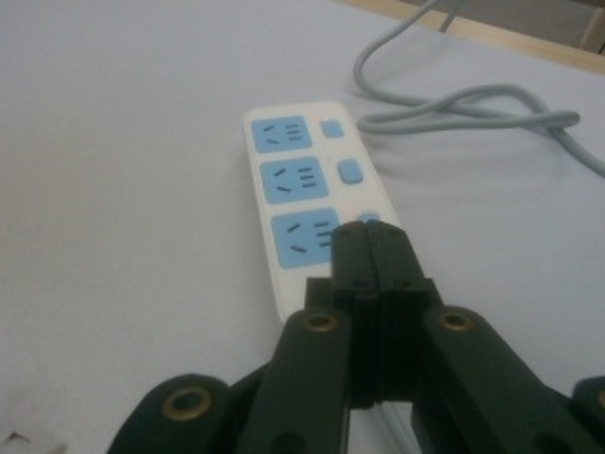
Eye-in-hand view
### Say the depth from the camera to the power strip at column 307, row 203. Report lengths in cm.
22 cm

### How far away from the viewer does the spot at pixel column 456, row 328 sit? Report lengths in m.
0.07 m

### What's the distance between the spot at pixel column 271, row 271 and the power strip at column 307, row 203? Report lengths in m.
0.05 m

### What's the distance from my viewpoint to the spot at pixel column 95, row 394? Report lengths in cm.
19 cm

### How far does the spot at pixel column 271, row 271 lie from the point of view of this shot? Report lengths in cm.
19 cm

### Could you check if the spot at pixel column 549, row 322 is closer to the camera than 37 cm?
yes

